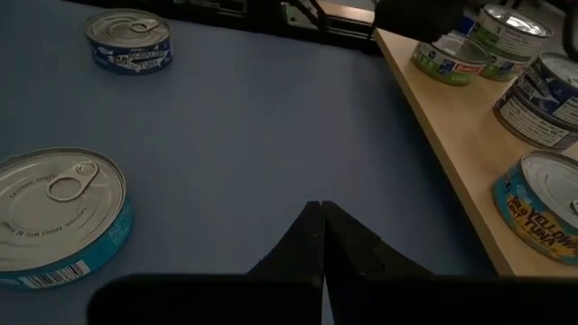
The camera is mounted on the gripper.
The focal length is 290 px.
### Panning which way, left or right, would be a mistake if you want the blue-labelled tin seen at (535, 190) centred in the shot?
left

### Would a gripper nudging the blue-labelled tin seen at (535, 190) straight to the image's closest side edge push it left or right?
right

